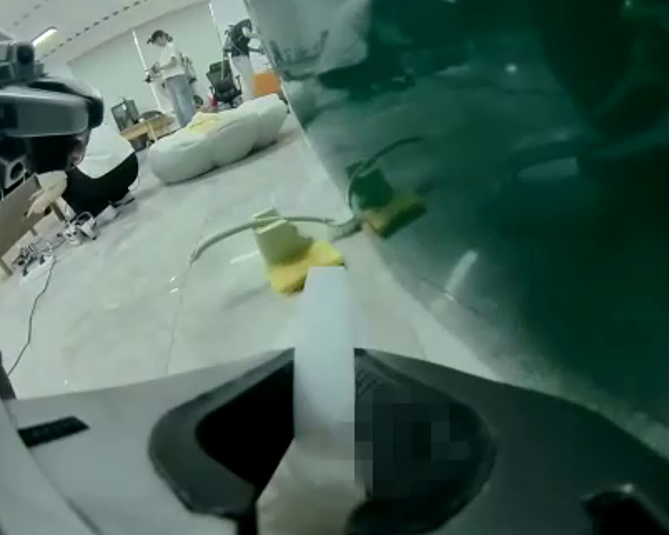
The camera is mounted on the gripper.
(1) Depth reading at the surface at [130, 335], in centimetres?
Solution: about 45.0 cm
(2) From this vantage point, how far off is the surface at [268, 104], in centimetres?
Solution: about 118.5 cm
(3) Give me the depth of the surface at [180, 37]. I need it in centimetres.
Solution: about 296.4 cm
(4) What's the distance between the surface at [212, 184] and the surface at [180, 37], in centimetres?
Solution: about 472.2 cm
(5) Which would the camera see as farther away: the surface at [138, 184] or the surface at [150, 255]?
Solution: the surface at [138, 184]
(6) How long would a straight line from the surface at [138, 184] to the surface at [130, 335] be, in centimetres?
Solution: about 154.3 cm
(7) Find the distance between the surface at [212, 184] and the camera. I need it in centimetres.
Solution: about 103.2 cm
